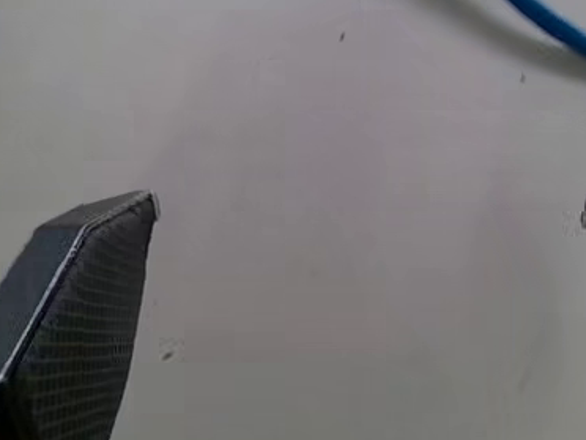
**Less than 100 mm between the lens and point (66, 245)? Return a boolean.**
True

**Work out how far point (273, 115) is from the camera's viewpoint.**
169 mm

**How far does point (382, 281) lie from the point of view of this shot?**
145 mm

**Please tell me the depth of point (136, 232) as seen from the camera.**
93 mm

**Depth-wise, point (314, 71) or point (84, 371): which comes first?**
Point (84, 371)

**So how far away from us is point (550, 101) in this picture?**
165 mm

**How far off is point (550, 101) from point (66, 245)?**
136 mm

